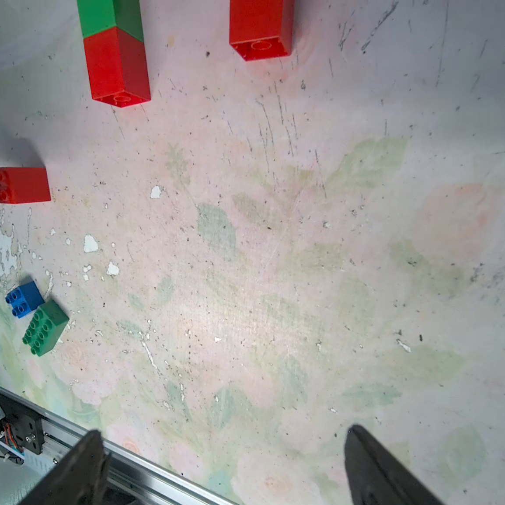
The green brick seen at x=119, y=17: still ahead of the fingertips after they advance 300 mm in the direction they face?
No
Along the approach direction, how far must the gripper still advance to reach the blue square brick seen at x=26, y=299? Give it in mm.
236
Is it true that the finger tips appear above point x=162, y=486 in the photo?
Yes
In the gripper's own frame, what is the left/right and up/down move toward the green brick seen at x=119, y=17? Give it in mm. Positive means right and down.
(-73, -145)
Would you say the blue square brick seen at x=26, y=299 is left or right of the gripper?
left
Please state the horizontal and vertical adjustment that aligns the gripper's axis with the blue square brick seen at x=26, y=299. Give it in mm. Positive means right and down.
(-232, 98)
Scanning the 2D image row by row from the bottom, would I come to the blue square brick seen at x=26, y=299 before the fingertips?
No
